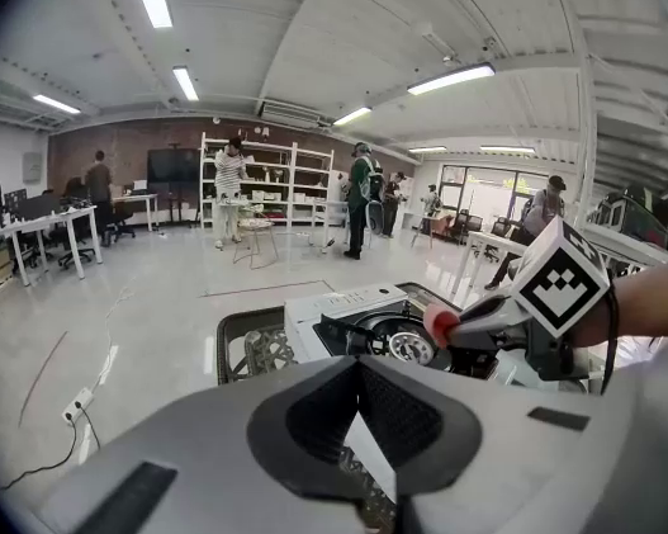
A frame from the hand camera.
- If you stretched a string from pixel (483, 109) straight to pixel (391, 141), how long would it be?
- 2.88 m
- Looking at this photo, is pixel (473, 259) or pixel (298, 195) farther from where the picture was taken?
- pixel (298, 195)
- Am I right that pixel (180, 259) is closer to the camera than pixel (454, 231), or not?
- yes
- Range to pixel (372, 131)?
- 4.40 m
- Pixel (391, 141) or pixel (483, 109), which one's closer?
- pixel (483, 109)
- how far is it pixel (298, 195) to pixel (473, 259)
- 4.26 m
